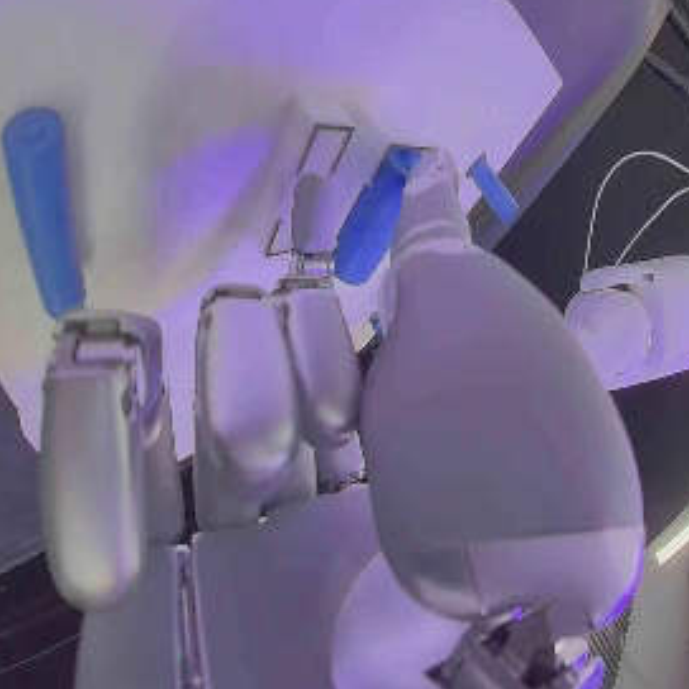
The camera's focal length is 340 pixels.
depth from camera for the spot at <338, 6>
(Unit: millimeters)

78 mm or so.

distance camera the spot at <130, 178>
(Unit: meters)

Approximately 0.082 m.

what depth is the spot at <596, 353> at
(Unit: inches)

Estimated at 11.6 in.

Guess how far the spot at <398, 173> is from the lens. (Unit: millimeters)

The spot at <398, 173> sits about 126 mm away.

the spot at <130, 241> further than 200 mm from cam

No.

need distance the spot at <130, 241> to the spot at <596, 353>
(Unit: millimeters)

About 386 mm.

